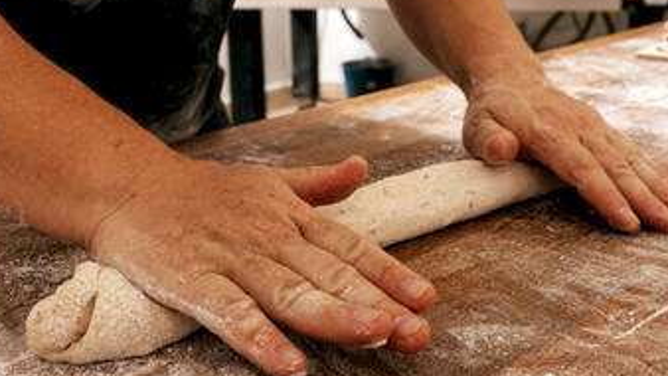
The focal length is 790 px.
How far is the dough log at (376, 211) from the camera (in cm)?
58.2
